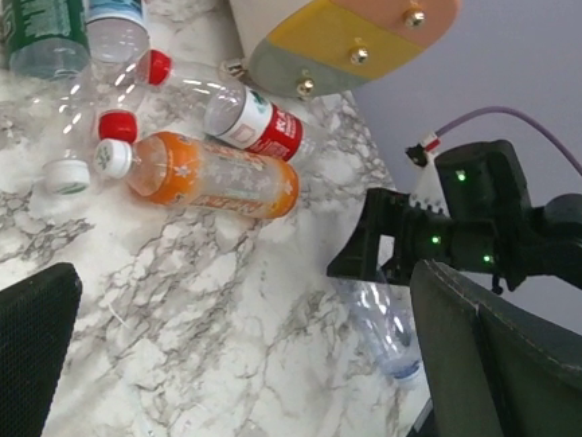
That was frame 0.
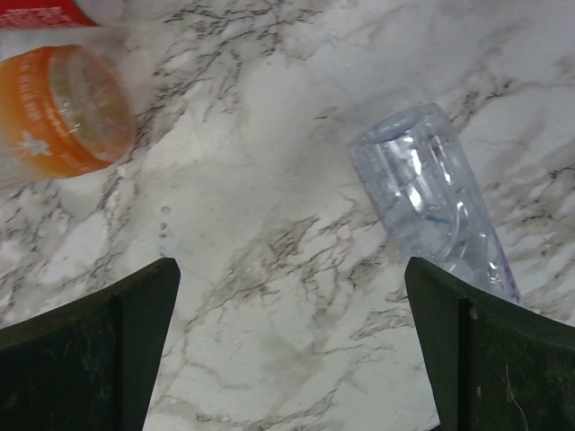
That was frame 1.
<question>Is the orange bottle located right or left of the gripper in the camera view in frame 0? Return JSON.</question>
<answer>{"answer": "left"}</answer>
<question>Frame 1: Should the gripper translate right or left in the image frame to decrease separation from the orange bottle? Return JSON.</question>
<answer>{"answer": "left"}</answer>
